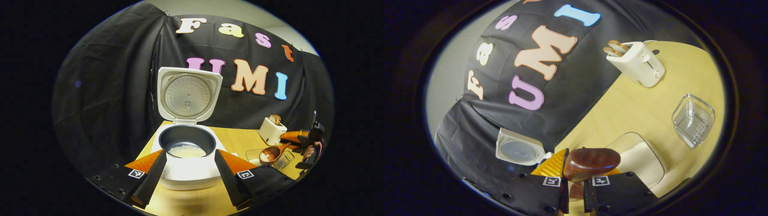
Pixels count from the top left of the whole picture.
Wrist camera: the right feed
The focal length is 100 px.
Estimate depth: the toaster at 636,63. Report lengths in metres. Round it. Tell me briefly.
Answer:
The toaster at 636,63 is at a depth of 0.24 m.
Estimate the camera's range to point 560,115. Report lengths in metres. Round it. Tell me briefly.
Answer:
The camera's distance to point 560,115 comes out to 0.77 m.
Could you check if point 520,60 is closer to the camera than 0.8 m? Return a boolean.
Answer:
true
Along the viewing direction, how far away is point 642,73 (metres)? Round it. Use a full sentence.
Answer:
The estimated depth of point 642,73 from the camera is 0.26 m.
